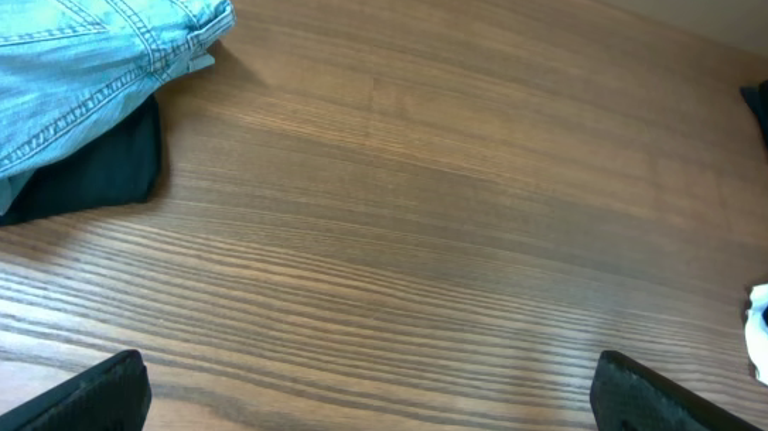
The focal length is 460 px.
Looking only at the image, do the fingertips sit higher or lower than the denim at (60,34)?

lower

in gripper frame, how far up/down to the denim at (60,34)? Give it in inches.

up by 1.7 inches

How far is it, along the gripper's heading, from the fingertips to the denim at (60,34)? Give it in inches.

10.6 inches

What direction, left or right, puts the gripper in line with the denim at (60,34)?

left

